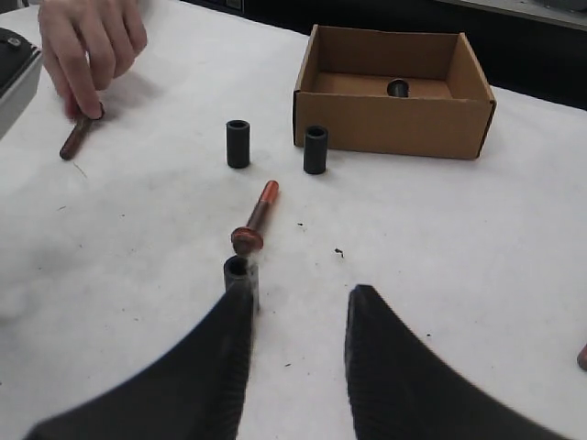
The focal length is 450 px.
camera range to the surface at [342, 177] (cm) ... 33
camera range to the surface at [443, 113] (cm) ... 34
the surface at [370, 413] camera distance (cm) ... 9
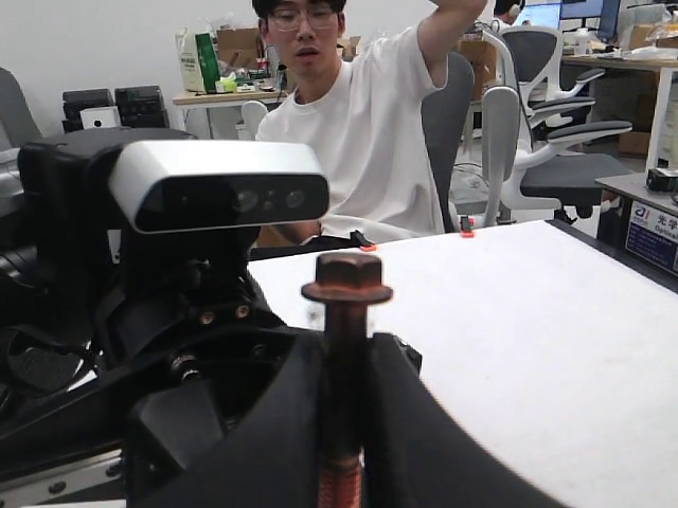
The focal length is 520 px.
camera range to the surface at [101, 410] (cm) ... 14
camera range to the surface at [417, 325] (cm) ... 50
the surface at [463, 181] camera distance (cm) ... 226
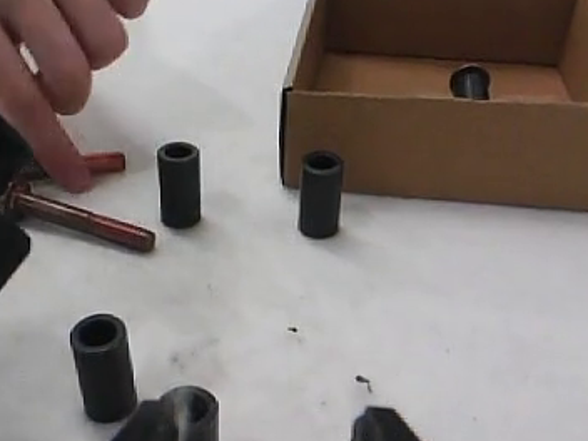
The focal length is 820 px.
camera range to the surface at [354, 391] (cm) ... 27
camera range to the surface at [481, 228] (cm) ... 35
the surface at [266, 248] camera distance (cm) ... 33
